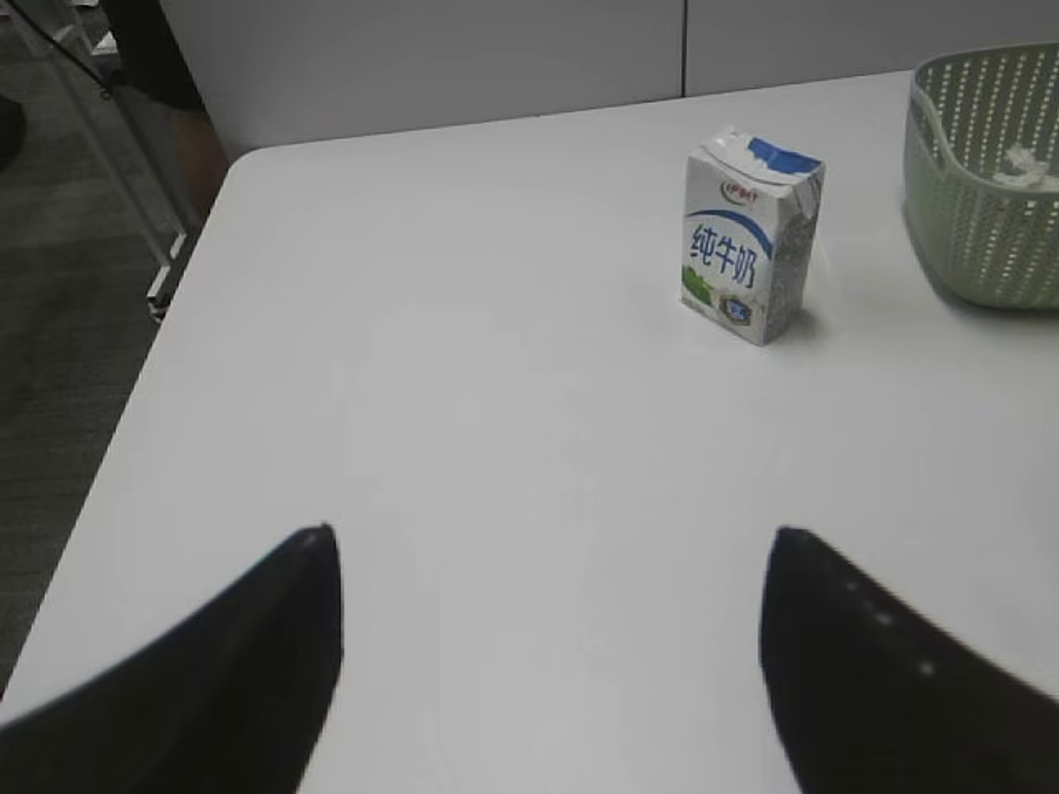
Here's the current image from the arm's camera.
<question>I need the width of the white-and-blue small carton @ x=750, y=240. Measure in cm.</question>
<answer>approximately 7.1 centimeters</answer>
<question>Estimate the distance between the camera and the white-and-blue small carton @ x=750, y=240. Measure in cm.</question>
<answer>approximately 43.5 centimeters</answer>
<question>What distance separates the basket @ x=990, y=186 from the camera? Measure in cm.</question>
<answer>approximately 42.3 centimeters</answer>
